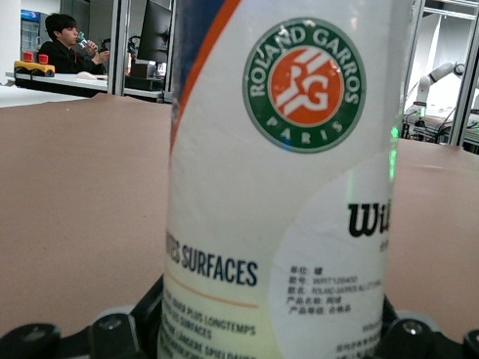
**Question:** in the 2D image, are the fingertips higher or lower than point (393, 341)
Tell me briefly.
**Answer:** The fingertips are higher in the 2D image.

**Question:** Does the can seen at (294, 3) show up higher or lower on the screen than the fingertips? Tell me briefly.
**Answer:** In the picture, the can seen at (294, 3) appears higher than the fingertips.

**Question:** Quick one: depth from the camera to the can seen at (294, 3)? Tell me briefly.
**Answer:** Roughly 8.6 centimetres.

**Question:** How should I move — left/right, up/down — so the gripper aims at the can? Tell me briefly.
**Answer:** 1.1 centimetres right and 10.3 centimetres up in the tool frame.

